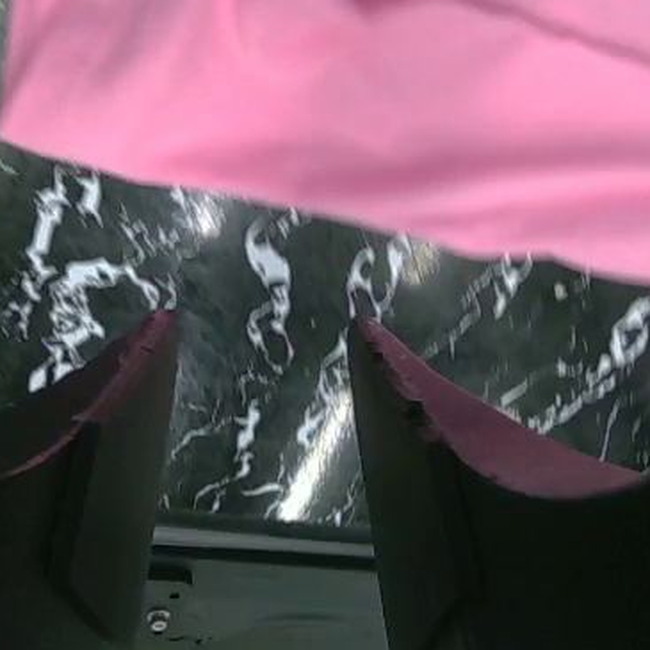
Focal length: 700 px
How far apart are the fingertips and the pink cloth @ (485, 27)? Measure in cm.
18.7 cm

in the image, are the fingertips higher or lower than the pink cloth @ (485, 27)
lower

